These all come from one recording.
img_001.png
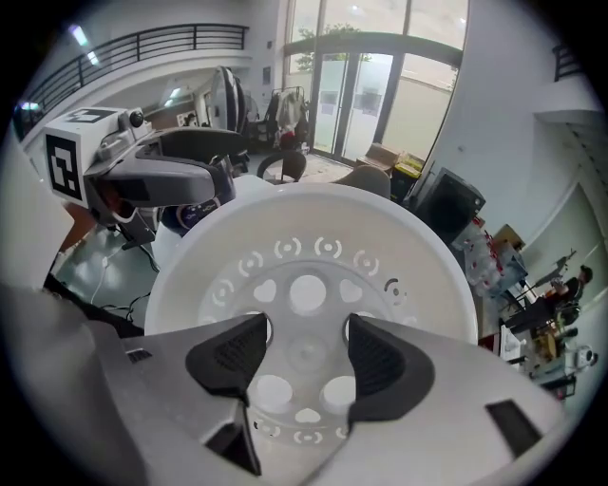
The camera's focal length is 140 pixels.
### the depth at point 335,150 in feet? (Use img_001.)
About 10.7 ft.

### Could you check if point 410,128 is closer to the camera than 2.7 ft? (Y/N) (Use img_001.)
N.

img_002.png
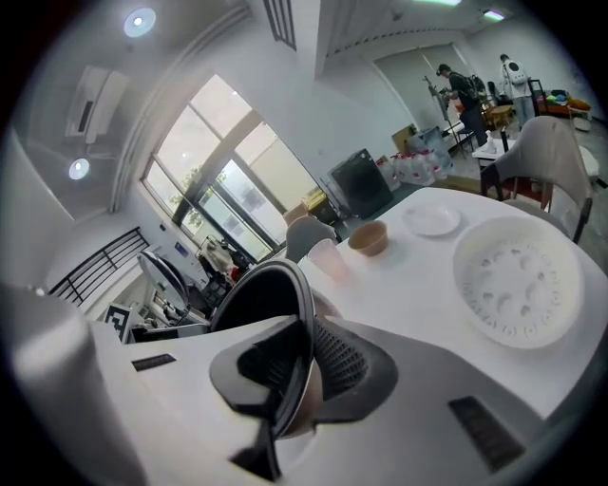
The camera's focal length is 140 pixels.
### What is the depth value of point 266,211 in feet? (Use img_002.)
About 11.9 ft.

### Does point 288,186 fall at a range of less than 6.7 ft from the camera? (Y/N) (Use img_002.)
N.

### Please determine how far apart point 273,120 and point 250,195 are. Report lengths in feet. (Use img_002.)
About 6.0 ft.

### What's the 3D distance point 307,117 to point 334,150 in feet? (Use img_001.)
About 3.7 ft.

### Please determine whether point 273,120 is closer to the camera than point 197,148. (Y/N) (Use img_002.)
Y.

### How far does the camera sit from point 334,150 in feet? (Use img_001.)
About 10.8 ft.

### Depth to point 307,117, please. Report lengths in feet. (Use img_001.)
About 9.8 ft.

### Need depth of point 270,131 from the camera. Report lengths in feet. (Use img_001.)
About 11.5 ft.

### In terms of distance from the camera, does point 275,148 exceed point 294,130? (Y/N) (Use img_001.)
Y.

